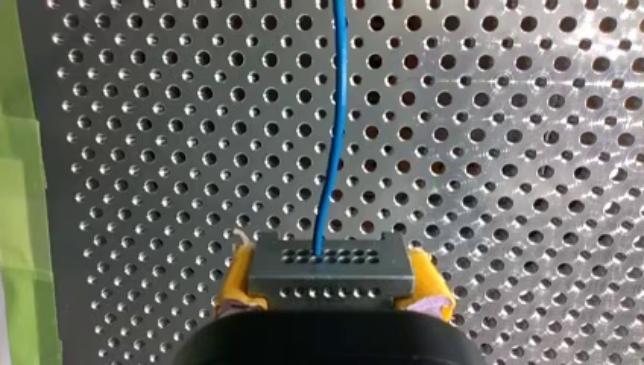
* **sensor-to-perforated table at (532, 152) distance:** 265 millimetres.
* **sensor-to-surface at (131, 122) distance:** 286 millimetres.
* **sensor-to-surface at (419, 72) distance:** 258 millimetres.
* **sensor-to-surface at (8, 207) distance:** 314 millimetres.
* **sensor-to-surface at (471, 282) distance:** 290 millimetres.
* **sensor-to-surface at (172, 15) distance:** 265 millimetres.
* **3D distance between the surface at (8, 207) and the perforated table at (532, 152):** 341 millimetres.
